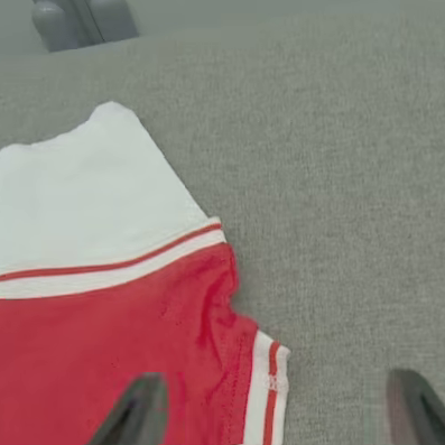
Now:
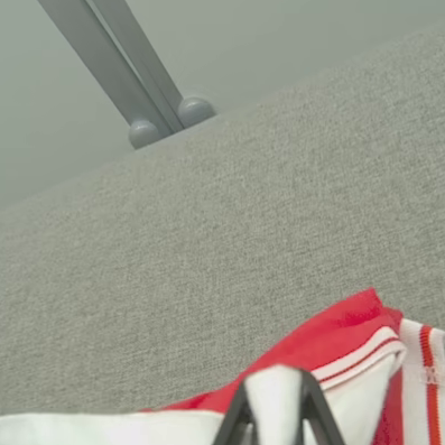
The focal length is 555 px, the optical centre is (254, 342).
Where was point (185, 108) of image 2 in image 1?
[98, 0]
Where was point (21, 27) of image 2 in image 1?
out of view
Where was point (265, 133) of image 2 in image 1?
[173, 85]
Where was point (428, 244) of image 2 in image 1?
[293, 238]
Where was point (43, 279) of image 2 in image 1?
out of view
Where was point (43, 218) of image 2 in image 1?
out of view
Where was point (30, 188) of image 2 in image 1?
out of view
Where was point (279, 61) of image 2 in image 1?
out of view
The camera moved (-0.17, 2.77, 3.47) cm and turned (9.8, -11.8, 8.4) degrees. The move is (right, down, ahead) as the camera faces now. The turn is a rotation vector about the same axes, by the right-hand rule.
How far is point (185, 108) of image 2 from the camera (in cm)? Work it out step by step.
Same point in image 1: (98, 0)
Lens distortion: too large to triangulate
Depth: about 63.3 cm
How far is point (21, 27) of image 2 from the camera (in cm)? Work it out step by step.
Same point in image 1: out of view, so can't triangulate
Depth: about 56.2 cm
